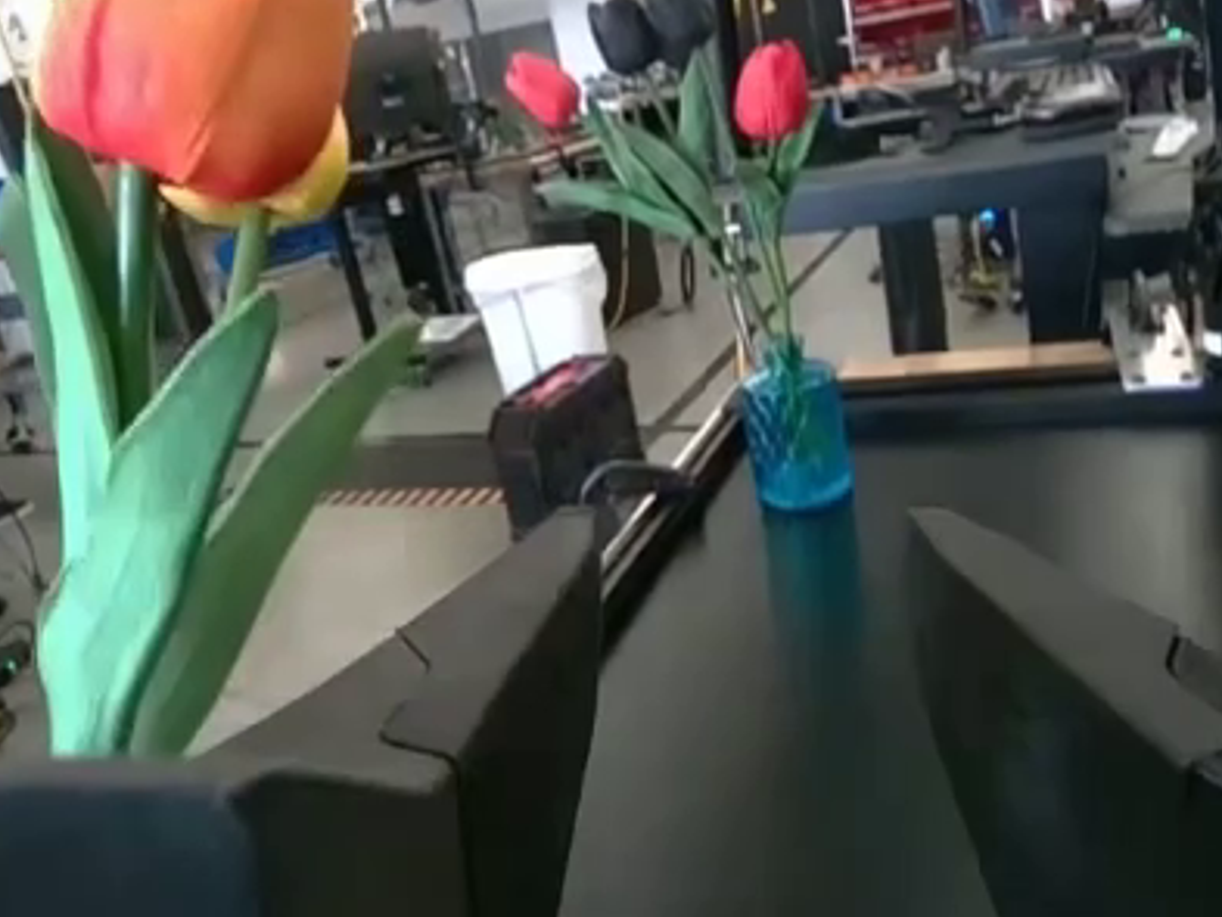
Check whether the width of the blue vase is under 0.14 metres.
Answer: Yes.
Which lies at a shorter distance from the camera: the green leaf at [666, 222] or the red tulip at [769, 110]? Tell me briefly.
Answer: The red tulip.
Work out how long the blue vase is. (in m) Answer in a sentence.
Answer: I'd guess 0.099 metres.
